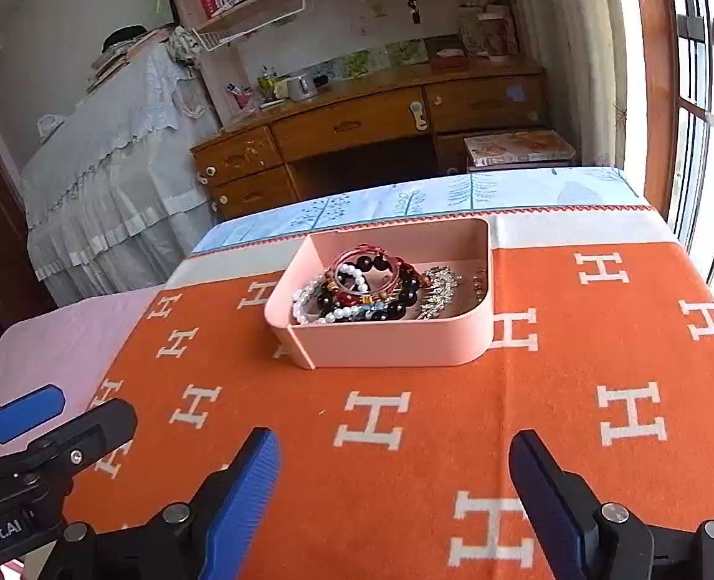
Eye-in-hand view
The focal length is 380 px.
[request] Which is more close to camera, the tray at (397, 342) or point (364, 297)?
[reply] the tray at (397, 342)
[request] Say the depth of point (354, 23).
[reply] 130.8 cm
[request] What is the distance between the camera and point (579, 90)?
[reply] 56.8 cm
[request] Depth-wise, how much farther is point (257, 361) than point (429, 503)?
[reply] 14.2 cm
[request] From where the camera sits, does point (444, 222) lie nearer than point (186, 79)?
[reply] yes
